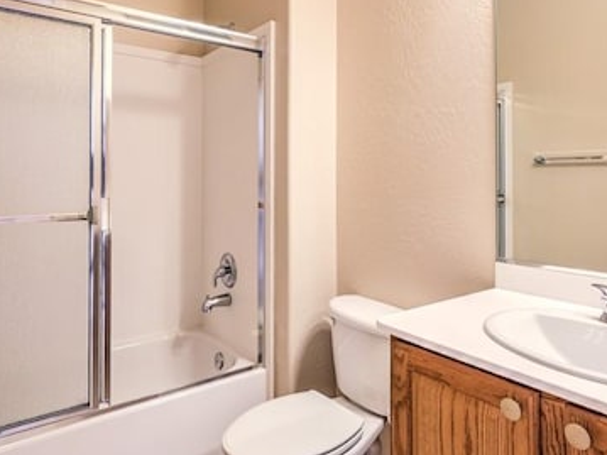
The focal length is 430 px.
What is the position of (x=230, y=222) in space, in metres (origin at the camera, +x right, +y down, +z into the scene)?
(-0.37, -0.04, 2.17)

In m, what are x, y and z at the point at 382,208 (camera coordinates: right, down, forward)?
(0.31, -0.08, 1.69)

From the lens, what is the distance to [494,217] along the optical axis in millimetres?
1341

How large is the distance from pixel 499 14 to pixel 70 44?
4.81 ft

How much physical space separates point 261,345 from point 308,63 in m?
1.23

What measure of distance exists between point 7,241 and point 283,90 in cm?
117

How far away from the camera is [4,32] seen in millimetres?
1406

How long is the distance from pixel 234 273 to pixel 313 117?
85 centimetres

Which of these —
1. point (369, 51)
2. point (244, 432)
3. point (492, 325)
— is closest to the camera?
point (492, 325)

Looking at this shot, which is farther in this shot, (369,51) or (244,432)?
(369,51)

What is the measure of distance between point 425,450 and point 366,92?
1258 mm

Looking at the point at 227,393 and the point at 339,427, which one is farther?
the point at 227,393

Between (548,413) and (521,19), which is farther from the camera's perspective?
(521,19)

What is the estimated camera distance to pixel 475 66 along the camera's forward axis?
1.33 metres

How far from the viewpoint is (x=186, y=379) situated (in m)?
2.32

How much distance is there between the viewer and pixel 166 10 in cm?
224

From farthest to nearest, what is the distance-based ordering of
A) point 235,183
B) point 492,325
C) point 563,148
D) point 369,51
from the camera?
point 235,183 → point 369,51 → point 563,148 → point 492,325

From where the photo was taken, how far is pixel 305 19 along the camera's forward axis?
1720 mm

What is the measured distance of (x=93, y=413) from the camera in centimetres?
157

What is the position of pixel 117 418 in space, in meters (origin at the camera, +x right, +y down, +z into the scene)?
(-0.65, 0.65, 1.59)

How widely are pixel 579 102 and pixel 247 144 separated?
131cm

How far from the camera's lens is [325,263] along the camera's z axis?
6.24ft

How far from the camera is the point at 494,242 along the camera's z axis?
1347mm
